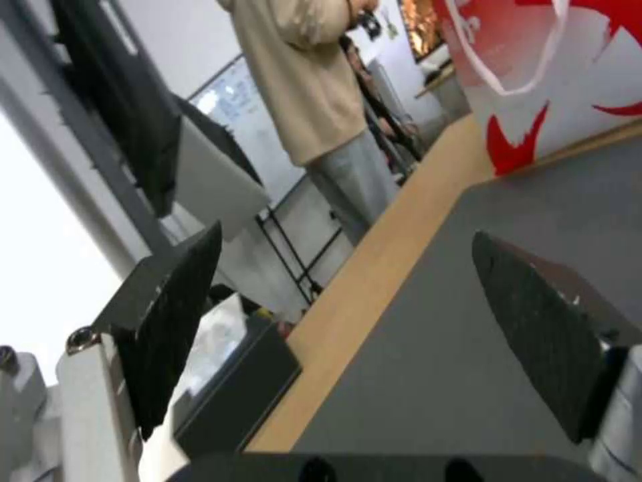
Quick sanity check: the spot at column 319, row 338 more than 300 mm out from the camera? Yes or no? yes
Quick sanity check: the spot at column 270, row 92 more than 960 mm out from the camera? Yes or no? yes
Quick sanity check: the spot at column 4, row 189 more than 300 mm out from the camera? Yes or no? yes
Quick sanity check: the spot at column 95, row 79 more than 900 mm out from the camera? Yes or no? no
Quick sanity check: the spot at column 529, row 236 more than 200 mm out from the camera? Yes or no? yes
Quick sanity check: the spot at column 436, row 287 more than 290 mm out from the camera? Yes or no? yes
